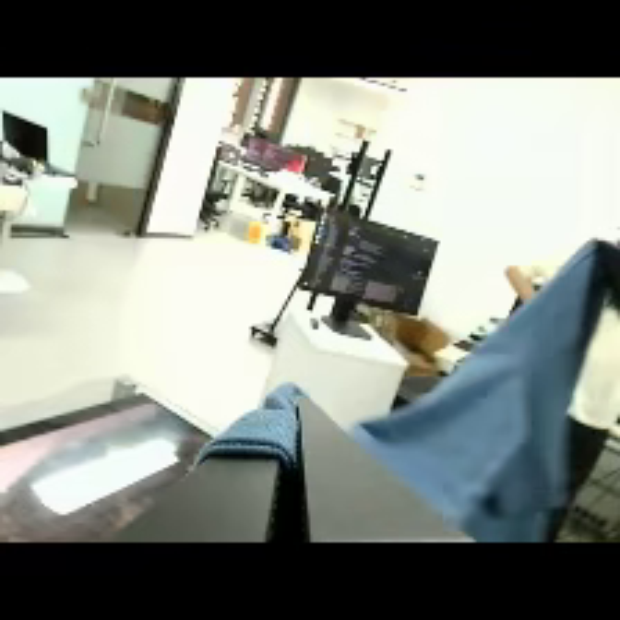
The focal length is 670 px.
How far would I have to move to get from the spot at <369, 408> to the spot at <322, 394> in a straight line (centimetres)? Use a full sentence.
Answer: distance from the spot at <369, 408> to the spot at <322, 394> is roughly 25 centimetres
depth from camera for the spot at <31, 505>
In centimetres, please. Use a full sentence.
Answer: From the viewpoint of this photo, the spot at <31, 505> is 110 centimetres away.
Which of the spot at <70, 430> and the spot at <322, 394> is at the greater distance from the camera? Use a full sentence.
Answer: In terms of distance to the camera, between the spot at <70, 430> and the spot at <322, 394> the larger belongs to the spot at <322, 394>.
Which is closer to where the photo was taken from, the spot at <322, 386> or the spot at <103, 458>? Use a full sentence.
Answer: Of the two, the spot at <322, 386> and the spot at <103, 458>, the one nearest the camera is the spot at <103, 458>.
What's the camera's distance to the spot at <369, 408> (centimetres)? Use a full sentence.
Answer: The depth of the spot at <369, 408> is 301 centimetres.
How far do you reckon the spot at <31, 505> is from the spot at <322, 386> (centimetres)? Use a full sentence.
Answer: distance from the spot at <31, 505> to the spot at <322, 386> is roughly 187 centimetres
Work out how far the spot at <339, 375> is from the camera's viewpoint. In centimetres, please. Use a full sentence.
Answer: Along the camera's viewing axis, the spot at <339, 375> is 288 centimetres out.
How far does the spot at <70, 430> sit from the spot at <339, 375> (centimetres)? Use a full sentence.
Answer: The direct distance between the spot at <339, 375> and the spot at <70, 430> works out to 167 centimetres.
